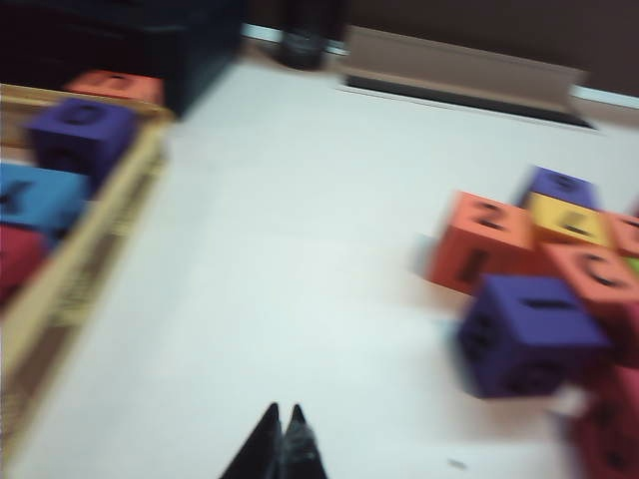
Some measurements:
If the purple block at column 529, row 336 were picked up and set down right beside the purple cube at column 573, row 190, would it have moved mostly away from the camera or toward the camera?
away from the camera
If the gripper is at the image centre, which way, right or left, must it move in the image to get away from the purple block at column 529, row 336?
left
